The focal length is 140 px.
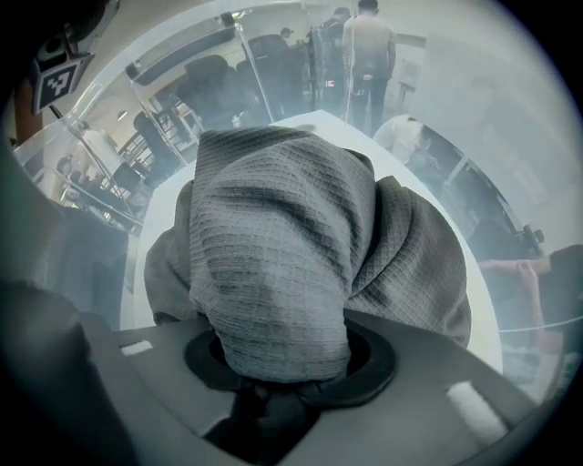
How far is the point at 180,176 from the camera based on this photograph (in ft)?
1.043

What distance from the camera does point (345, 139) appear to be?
0.271m
